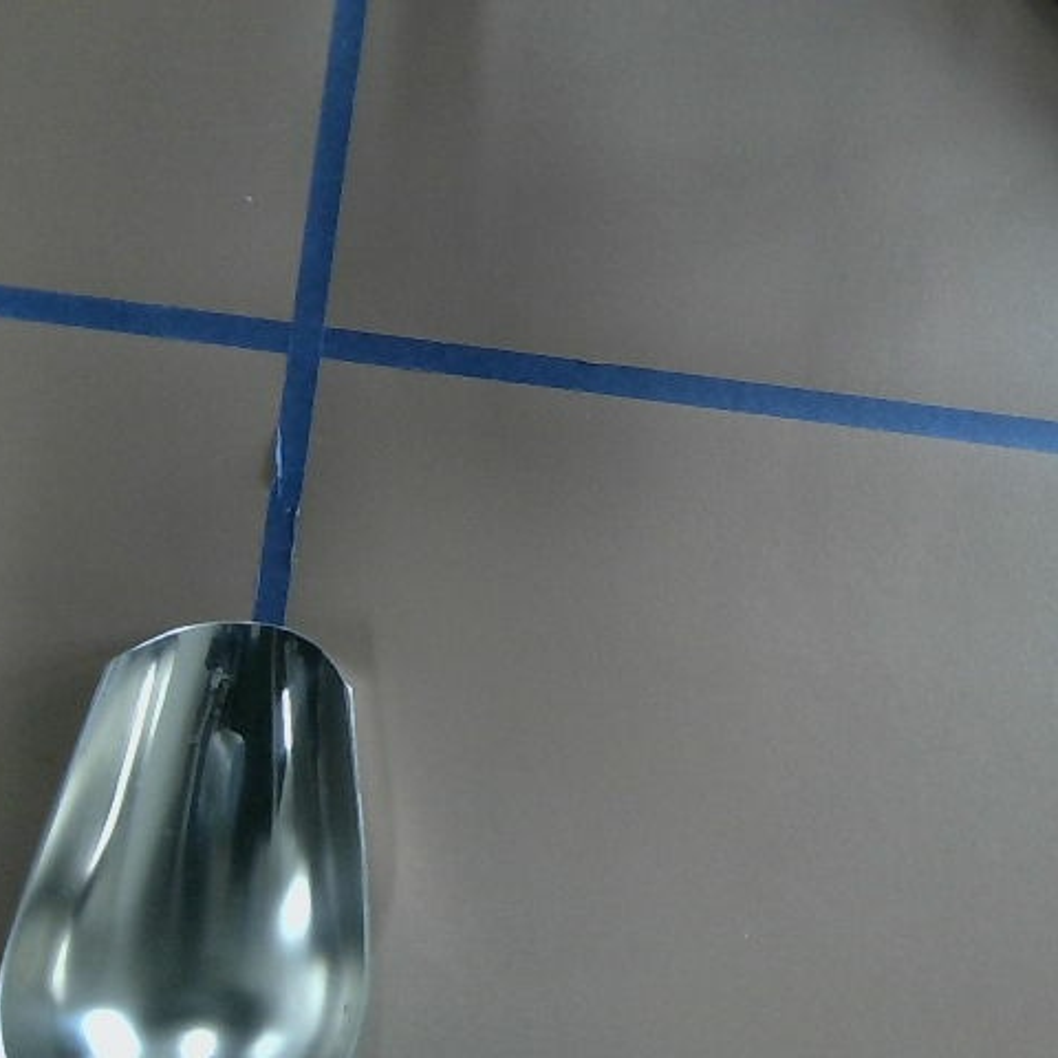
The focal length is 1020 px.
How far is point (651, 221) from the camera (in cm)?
32.6
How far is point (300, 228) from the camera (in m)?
0.320
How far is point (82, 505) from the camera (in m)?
0.314
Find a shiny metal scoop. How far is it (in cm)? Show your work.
Position in the image: (195, 913)
Endpoints: (45, 839), (362, 839)
Size in the image = 362 - 45 = 317 px
Real size ≈ 8.8 cm
Distance = focal length × real size / size in the image = 1020 × 8.8 / 317 = 28.3 cm
